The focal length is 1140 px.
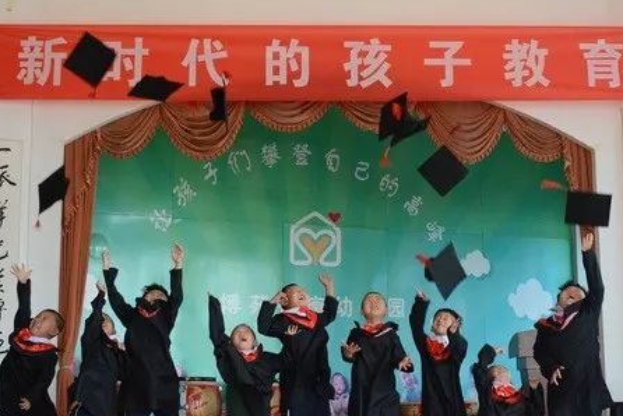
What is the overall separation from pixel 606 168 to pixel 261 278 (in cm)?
320

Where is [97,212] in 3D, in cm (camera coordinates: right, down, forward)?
(-174, 4, 941)

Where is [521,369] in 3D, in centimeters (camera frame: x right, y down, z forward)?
(171, 131, 919)

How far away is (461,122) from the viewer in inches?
319

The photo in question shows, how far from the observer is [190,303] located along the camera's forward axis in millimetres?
9613

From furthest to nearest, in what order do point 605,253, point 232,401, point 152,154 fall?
point 152,154, point 605,253, point 232,401

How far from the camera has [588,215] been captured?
19.4 feet

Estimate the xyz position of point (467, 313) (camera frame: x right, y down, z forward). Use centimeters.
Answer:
(132, 89, 963)

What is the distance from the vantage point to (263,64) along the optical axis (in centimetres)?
789

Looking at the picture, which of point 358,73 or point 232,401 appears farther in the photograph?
point 358,73

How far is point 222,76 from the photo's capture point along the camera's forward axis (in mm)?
7891

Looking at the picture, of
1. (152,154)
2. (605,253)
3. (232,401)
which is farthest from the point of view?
(152,154)

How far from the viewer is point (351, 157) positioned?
32.2 ft

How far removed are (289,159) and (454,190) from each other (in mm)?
1448

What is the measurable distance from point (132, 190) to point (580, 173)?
3.72m

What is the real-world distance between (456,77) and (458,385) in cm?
251

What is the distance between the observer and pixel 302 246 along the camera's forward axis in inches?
382

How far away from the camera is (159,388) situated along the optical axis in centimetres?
622

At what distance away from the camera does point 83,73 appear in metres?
7.84

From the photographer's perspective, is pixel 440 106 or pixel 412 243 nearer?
pixel 440 106

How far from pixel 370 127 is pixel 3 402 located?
3245mm

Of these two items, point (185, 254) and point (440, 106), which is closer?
point (440, 106)

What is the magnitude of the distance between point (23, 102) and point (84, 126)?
440mm
